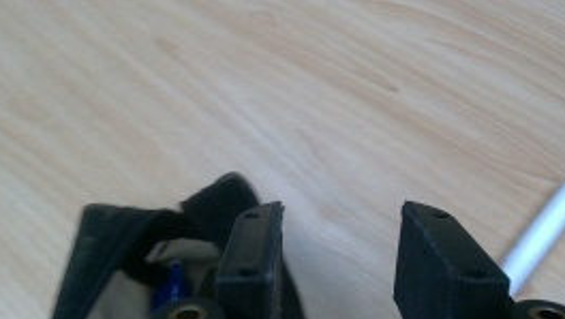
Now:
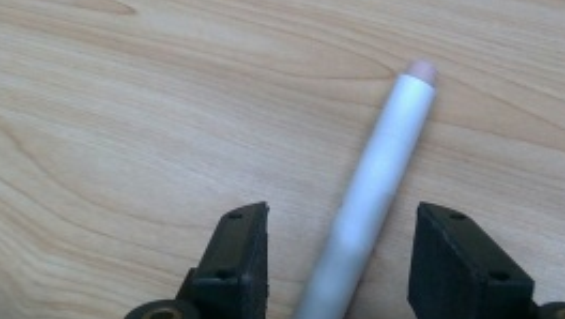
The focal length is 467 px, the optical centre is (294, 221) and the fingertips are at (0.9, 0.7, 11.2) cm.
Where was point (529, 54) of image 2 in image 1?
out of view
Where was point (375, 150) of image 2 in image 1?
[541, 221]
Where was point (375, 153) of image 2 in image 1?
[541, 222]
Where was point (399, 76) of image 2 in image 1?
[564, 182]
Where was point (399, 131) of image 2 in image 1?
[560, 214]
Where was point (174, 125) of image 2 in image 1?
[413, 168]
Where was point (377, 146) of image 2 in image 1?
[543, 219]
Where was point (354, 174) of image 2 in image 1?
[525, 231]
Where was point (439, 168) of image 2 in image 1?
out of view
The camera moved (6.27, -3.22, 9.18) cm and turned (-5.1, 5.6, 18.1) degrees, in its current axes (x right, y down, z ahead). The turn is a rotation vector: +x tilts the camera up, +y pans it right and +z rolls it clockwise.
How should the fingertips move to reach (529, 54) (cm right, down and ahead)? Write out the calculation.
Match in image 1: out of view, so can't triangulate
Depth by eye: about 15.0 cm
Right of the camera = (x - centre x) * depth / focal length = (529 - 294) * 15.0 / 467 = 7.5 cm
Down from the camera = (y - centre y) * depth / focal length = (54 - 221) * 15.0 / 467 = -5.4 cm
From the fingertips = (right, down, depth) - fingertips = (7.5, -5.4, 15.0) - (0.9, 0.7, 11.2) = (6.6, -6.1, 3.8) cm
Would closing now pinch that exact spot? no
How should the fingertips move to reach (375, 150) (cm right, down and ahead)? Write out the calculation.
Match in image 1: (541, 221)
Lens distortion: small
With the camera's turn undone = (541, 221) rotated by (5.1, -5.6, -18.1) degrees = (470, 114)
Parallax in x = 470 - 375 = 95 px
Pixels from centre = 470 - 294 = 176 px
Depth = (focal length * move right - pixels from centre * move ahead) / parallax = (467 * 6.27 - 176 * 9.18) / 95 = (2928.09 - 1615.68) / 95 = 1312.41 / 95 = 13.8 cm
Right of the camera = (x - centre x) * depth / focal length = (375 - 294) * 13.8 / 467 = 2.4 cm
Down from the camera = (y - centre y) * depth / focal length = (150 - 221) * 13.8 / 467 = -2.1 cm
From the fingertips = (right, down, depth) - fingertips = (2.4, -2.1, 13.8) - (0.9, 0.7, 11.2) = (1.5, -2.8, 2.6) cm
Would closing now pinch that exact spot? no
